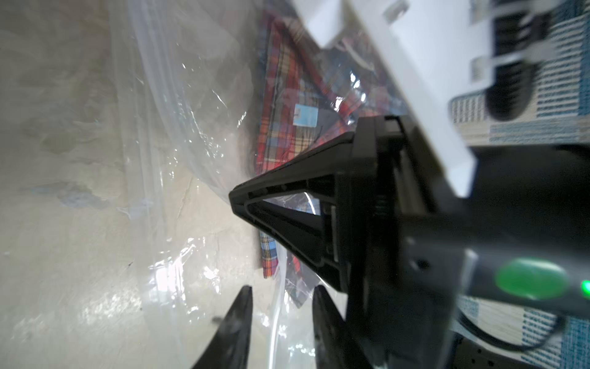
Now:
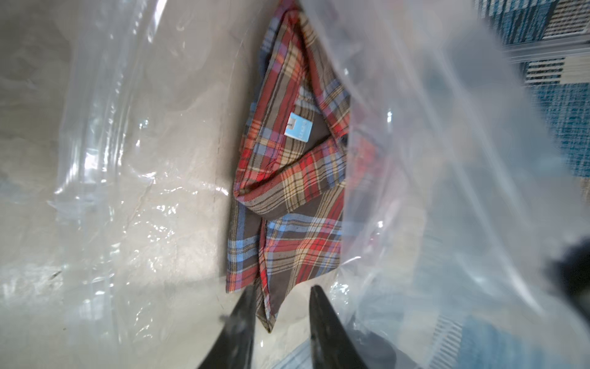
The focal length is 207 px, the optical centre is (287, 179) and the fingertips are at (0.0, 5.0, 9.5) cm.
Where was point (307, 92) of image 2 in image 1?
[308, 83]
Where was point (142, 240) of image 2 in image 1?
[189, 234]
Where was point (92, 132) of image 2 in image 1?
[142, 152]
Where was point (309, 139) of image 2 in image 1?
[317, 123]
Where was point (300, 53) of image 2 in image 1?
[292, 50]
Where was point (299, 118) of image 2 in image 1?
[304, 107]
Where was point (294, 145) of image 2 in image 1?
[304, 133]
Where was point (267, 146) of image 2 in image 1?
[279, 138]
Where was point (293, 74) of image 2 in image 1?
[290, 69]
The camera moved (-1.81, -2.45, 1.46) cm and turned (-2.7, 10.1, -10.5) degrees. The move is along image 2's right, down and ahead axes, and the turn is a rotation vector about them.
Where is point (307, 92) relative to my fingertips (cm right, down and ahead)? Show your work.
Same point in image 1: (308, 83)
Lens distortion: small
With the camera's turn undone = (308, 83) rotated by (2.7, -10.1, 10.5) degrees = (290, 74)
Parallax in y = 74 − 92 = -18 px
Pixels from centre = 74 − 179 = -105 px
Depth = (focal length × move down − pixels from centre × move ahead) / parallax = (207 × (-2.45) − (-105) × 1.46) / (-18) = (-507.15 − (-153.3)) / (-18) = -353.85 / (-18) = 19.7 cm
Right of the camera ≈ 1.9 cm
Down from the camera ≈ -7.8 cm
Offset = (right, down, depth) − fingertips = (1.9, -7.8, 19.7) − (0.0, 5.0, 9.5) = (1.9, -12.8, 10.2) cm
If I closed now, would that point be between the fingertips? no
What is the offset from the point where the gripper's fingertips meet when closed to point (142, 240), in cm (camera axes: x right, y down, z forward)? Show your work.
Same point in image 1: (189, 234)
Lens distortion: small
With the camera's turn undone = (189, 234) rotated by (2.7, -10.1, 10.5) degrees = (132, 205)
Parallax in y = 205 − 240 = -35 px
Pixels from centre = 205 − 179 = 26 px
Depth = (focal length × move down − pixels from centre × move ahead) / parallax = (207 × (-2.45) − 26 × 1.46) / (-35) = (-507.15 − 37.96) / (-35) = -545.11 / (-35) = 15.6 cm
Right of the camera ≈ -11.0 cm
Down from the camera ≈ 4.3 cm
Offset = (right, down, depth) − fingertips = (-11.0, 4.3, 15.6) − (0.0, 5.0, 9.5) = (-11.0, -0.7, 6.1) cm
If I closed now, would that point be between the fingertips? no
